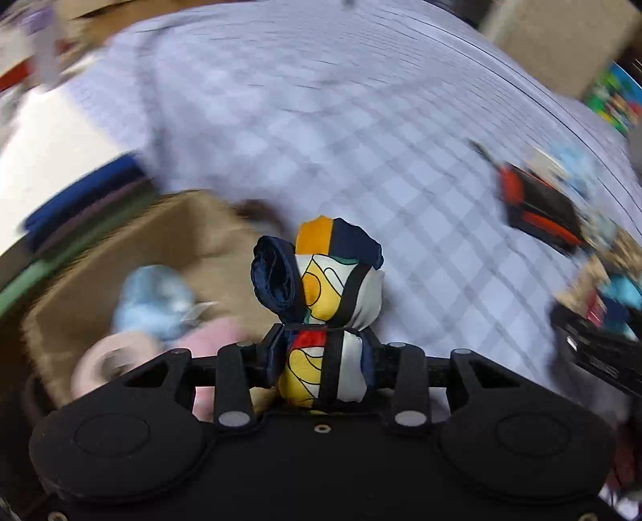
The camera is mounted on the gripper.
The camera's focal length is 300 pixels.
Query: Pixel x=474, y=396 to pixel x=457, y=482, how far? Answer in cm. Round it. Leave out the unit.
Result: 3
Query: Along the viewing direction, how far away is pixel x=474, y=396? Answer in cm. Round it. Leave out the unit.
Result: 7
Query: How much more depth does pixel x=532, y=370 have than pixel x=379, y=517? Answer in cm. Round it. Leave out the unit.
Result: 16
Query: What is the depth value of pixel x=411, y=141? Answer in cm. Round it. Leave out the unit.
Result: 27
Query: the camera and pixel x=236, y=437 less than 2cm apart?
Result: no
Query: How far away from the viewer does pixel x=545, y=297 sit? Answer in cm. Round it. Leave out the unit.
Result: 22
